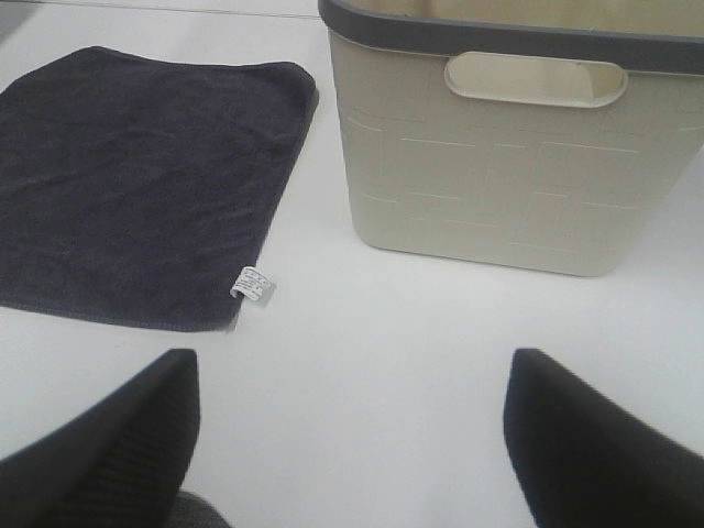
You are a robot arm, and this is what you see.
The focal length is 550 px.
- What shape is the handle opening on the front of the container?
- It is a wide, elongated slot with rounded corners.
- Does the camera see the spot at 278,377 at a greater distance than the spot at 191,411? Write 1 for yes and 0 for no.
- 1
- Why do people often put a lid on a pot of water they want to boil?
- The lid traps heat, so the water boils faster.
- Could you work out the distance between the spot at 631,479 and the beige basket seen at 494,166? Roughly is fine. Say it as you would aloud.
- Twenty-eight centimetres
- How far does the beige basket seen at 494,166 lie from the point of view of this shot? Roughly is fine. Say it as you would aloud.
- Thirty-four centimetres
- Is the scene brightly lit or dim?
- Brightly lit
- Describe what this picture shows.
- A dark cloth with a small white tag lies flat on a white surface beside a beige container with a grey rim, with dark gripper fingers at the bottom of the view.
